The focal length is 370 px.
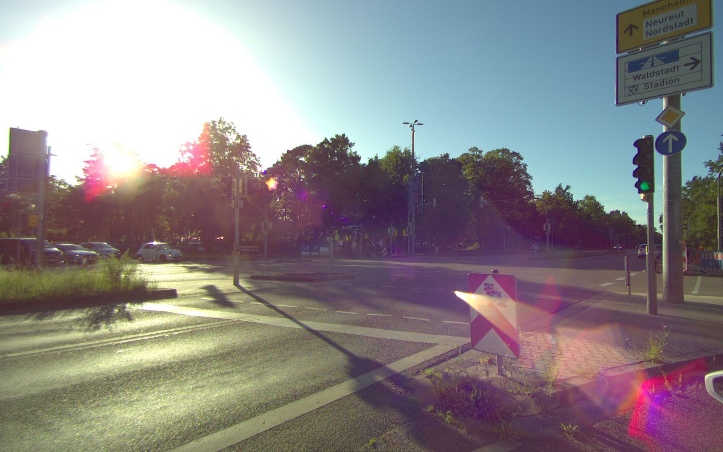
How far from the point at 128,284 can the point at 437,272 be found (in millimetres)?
10995

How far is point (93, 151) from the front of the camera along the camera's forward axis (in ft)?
233

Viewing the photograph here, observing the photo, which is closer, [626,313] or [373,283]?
[626,313]

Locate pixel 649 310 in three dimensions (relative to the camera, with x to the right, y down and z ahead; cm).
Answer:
(575, 159, 747)

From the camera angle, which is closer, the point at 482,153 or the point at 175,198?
the point at 175,198

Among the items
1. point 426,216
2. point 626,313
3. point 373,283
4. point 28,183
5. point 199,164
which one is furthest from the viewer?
point 426,216

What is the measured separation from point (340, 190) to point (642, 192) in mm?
48536

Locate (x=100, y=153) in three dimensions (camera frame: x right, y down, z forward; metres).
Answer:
(-50.64, -13.79, 71.16)

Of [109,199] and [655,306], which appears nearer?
[655,306]

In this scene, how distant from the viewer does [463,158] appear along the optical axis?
7413 cm

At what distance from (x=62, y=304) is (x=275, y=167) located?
59.6 meters

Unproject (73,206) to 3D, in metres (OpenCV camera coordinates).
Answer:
(-56.54, -4.18, 72.02)

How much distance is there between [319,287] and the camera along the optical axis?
1030 cm

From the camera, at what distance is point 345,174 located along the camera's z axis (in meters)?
56.4

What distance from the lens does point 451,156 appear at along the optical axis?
220 feet

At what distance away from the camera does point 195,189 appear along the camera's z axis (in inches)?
1960

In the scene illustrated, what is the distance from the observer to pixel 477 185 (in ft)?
237

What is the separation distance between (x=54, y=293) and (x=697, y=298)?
1444 centimetres

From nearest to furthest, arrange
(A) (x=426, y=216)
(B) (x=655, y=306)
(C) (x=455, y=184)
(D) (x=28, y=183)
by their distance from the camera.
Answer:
1. (B) (x=655, y=306)
2. (D) (x=28, y=183)
3. (A) (x=426, y=216)
4. (C) (x=455, y=184)

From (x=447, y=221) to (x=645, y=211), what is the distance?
5798 centimetres

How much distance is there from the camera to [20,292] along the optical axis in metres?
7.43

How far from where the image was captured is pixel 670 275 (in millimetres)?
15026

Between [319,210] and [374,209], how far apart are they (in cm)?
793
